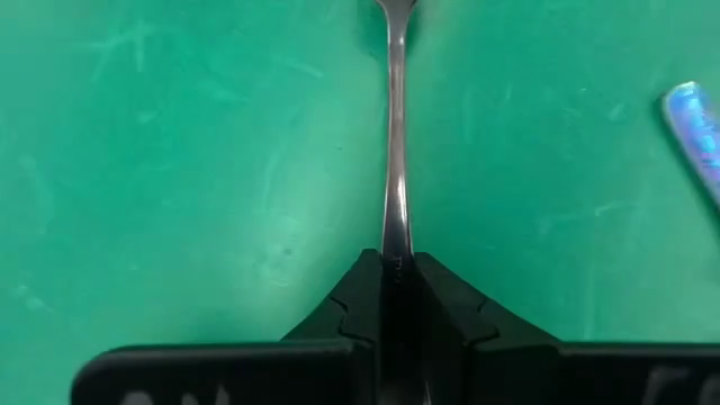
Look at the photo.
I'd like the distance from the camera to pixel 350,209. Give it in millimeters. about 104 mm
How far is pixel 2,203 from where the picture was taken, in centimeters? about 10.3 cm
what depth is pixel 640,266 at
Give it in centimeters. about 10.5 cm
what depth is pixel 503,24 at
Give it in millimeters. about 113 mm
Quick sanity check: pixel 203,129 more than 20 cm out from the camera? nope
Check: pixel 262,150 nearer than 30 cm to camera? yep
